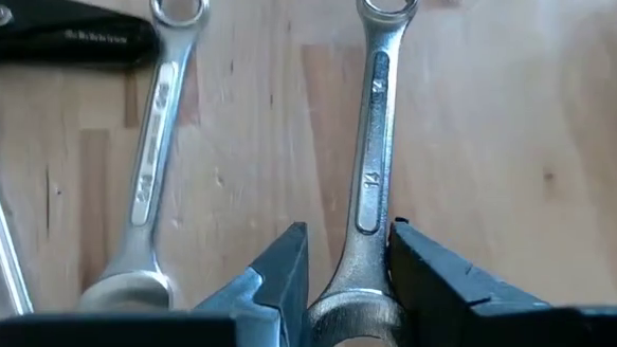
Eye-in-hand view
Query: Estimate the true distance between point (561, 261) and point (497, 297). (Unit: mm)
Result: About 122 millimeters.
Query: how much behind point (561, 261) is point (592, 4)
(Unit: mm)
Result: 43 millimeters.
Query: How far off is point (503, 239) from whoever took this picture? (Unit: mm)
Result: Roughly 147 millimeters from the viewpoint.
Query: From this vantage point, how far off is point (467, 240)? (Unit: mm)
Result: Roughly 144 millimeters from the viewpoint.
